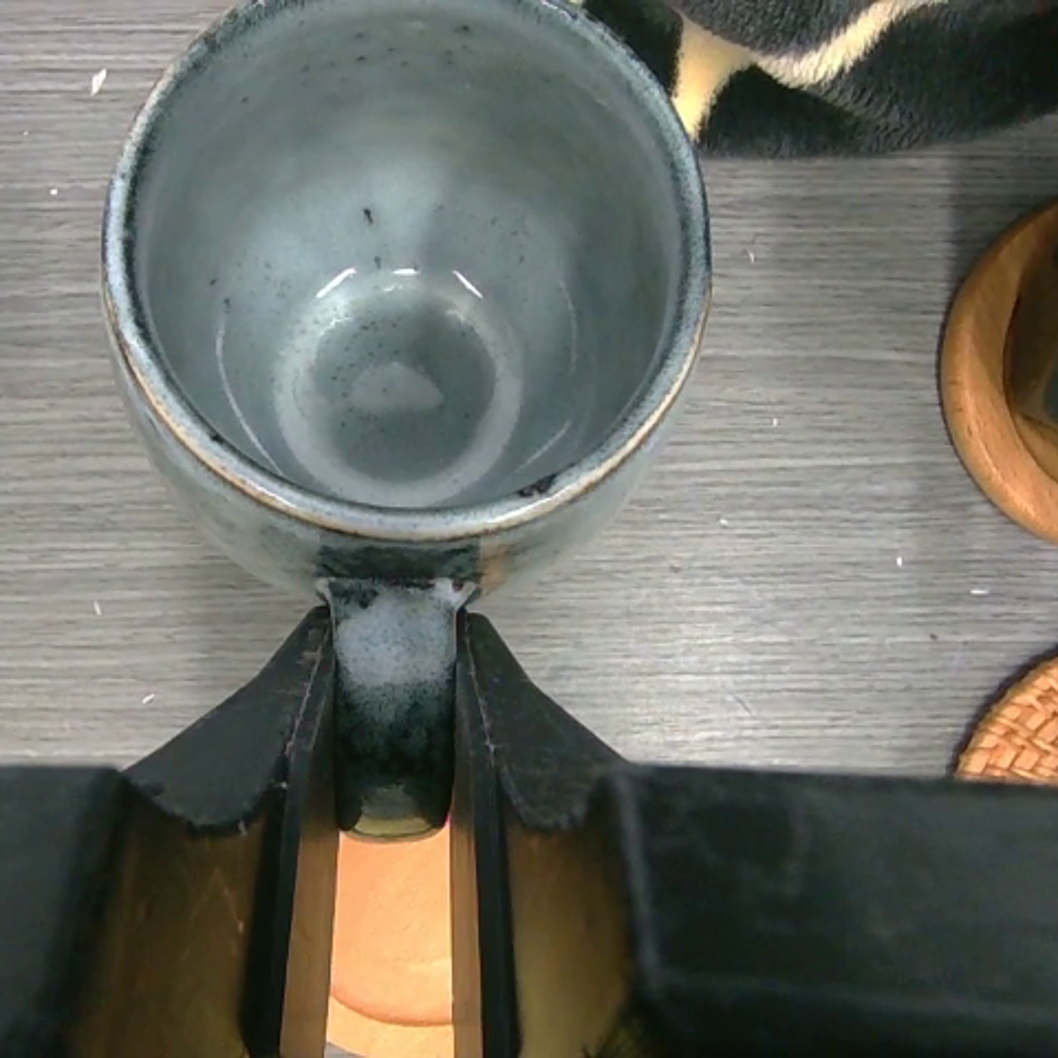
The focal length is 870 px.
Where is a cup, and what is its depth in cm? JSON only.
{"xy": [408, 232], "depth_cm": 14.4}
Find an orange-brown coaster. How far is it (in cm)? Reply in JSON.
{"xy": [1045, 732], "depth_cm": 20.5}
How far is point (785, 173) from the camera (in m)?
0.21
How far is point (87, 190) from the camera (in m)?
0.20
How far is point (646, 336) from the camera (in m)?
0.12
